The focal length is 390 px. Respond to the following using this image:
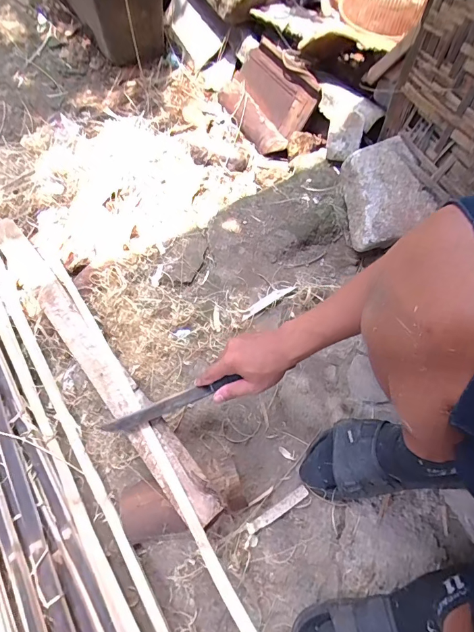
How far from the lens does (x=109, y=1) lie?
3.061 feet

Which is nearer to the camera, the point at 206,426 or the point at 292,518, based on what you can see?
the point at 292,518

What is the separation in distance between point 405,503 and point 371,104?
82.5 cm

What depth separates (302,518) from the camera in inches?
23.21

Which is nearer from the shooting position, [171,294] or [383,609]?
[383,609]

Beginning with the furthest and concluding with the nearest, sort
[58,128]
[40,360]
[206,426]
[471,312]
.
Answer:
[58,128] > [40,360] > [206,426] > [471,312]

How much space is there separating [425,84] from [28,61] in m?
1.086

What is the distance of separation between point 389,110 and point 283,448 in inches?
28.36

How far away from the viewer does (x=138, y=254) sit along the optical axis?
32.39 inches

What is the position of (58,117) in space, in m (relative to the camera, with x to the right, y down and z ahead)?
(-0.473, -0.525, 1.026)

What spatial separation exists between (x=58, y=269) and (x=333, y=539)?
2.289 ft

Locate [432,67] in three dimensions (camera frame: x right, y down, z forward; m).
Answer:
(0.342, -0.434, 0.678)

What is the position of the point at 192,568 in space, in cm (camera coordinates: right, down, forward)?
(-6.4, 36.5, 56.1)

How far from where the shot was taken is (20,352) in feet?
2.399

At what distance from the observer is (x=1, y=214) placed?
3.091ft

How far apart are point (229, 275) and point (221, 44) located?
2.335 ft

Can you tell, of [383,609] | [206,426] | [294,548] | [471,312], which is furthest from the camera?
[206,426]

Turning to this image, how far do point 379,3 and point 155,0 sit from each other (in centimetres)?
54.4

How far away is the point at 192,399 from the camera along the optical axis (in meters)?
0.582

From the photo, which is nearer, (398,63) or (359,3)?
(398,63)

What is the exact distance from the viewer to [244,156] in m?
0.982

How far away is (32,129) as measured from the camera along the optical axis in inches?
40.15

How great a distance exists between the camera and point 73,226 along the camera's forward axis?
35.23 inches
